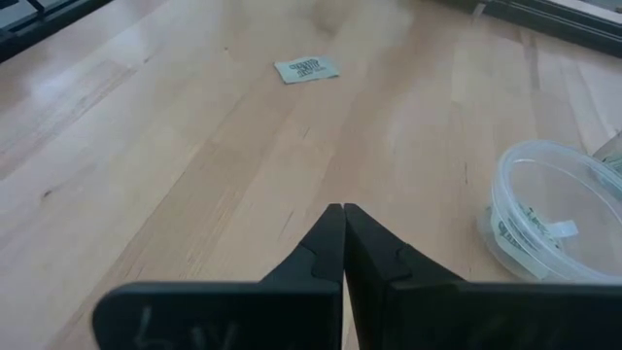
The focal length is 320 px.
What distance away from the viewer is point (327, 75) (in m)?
0.32

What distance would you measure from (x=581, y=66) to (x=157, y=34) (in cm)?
53.6

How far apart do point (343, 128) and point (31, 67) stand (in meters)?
0.27

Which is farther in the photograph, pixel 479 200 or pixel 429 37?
pixel 429 37

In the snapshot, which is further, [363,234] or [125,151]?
[125,151]

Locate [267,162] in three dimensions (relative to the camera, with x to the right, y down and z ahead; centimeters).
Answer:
(-3.2, -1.0, 24.4)

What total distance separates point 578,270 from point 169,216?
24.7 cm

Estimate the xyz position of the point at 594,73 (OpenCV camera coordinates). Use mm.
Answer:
(384, -137, 421)

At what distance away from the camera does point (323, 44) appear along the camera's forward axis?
1.163 feet

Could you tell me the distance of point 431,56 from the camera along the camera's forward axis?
378 millimetres

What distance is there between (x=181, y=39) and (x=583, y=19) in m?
0.58

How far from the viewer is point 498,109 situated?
337mm

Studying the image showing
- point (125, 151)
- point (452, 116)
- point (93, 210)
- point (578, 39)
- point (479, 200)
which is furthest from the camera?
point (578, 39)

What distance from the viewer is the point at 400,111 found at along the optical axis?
0.31m

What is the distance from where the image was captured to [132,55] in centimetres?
29.1

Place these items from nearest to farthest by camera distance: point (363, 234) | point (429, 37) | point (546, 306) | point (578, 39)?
point (546, 306) → point (363, 234) → point (429, 37) → point (578, 39)

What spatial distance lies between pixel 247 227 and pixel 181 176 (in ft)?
0.20

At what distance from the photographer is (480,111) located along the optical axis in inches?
12.95

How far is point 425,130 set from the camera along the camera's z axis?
0.970 ft

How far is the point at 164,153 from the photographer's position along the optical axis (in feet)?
0.77

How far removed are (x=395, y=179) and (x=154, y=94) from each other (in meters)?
0.21

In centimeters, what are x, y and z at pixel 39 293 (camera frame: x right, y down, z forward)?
(-14.7, 6.4, 17.0)

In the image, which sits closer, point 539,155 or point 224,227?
point 224,227
